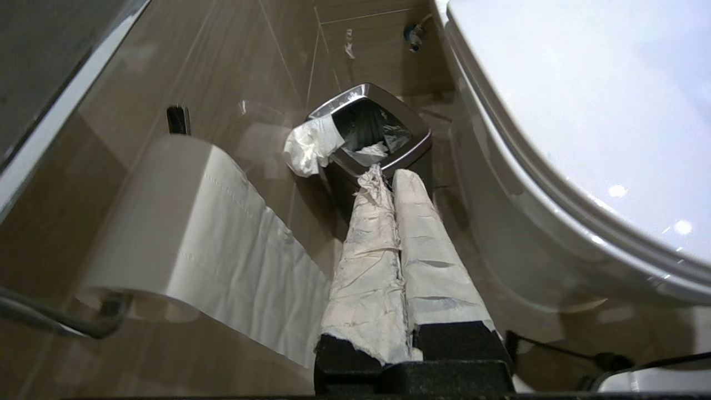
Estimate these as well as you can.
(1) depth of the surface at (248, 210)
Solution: 26.3 centimeters.
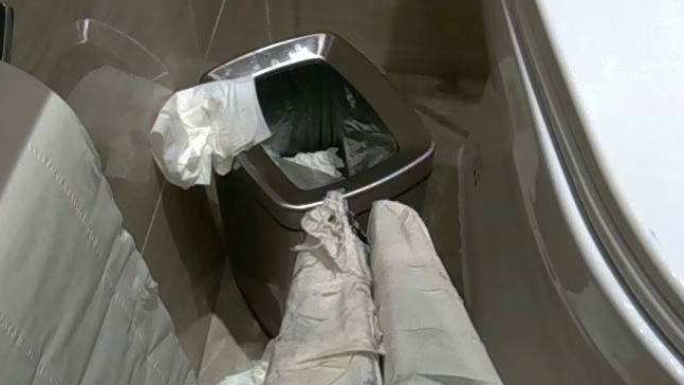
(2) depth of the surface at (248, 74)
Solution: 72.0 centimeters.
